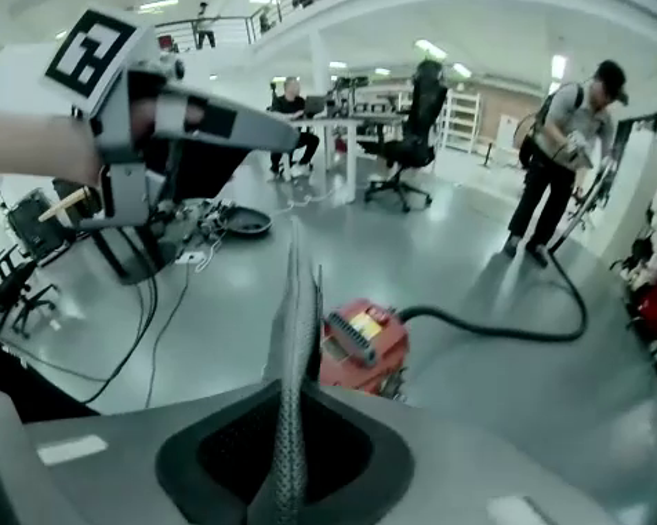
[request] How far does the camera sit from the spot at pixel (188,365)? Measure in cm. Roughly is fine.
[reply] 72
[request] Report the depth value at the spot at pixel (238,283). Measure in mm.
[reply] 1119
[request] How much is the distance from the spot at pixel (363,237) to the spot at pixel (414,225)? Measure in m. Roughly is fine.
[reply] 0.47
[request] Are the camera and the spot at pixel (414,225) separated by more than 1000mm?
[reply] yes
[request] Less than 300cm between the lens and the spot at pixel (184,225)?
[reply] yes
